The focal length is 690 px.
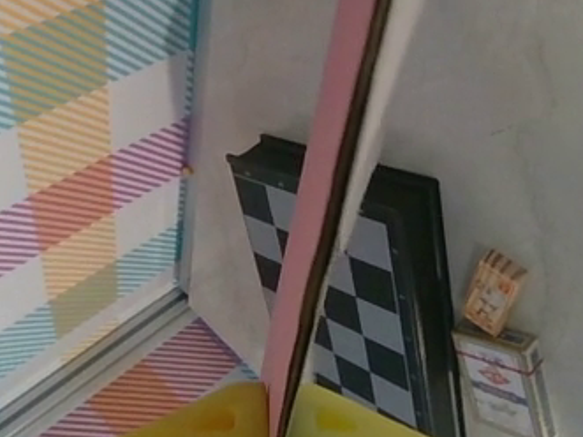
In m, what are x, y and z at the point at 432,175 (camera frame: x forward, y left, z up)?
(0.479, -0.096, 0.030)

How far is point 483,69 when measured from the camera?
405 millimetres

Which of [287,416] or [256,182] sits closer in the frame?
[287,416]

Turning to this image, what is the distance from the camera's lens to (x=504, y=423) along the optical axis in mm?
532

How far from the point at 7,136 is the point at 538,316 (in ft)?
1.363

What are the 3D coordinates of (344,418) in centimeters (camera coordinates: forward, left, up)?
(8.2, -0.6, -2.3)

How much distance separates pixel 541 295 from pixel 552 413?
0.105m

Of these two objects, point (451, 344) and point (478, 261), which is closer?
point (478, 261)

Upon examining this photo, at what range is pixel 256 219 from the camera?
59.1cm

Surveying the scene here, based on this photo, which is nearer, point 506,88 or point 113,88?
point 506,88

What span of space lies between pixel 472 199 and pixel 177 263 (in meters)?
0.516

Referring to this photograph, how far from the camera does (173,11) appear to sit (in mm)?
579

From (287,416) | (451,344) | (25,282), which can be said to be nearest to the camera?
(287,416)

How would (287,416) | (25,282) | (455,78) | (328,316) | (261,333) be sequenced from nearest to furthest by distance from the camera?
1. (287,416)
2. (455,78)
3. (328,316)
4. (25,282)
5. (261,333)

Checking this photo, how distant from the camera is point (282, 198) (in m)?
0.547

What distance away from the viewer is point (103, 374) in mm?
882

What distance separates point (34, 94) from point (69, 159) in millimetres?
94

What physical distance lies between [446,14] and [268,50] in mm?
169

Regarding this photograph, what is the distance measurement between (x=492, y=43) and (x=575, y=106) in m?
0.057

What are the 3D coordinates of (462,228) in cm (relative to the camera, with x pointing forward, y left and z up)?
(48.4, -11.7, -0.6)

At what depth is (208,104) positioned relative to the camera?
631 mm

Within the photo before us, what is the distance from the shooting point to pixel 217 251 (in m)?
0.773

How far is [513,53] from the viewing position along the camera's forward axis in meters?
0.385
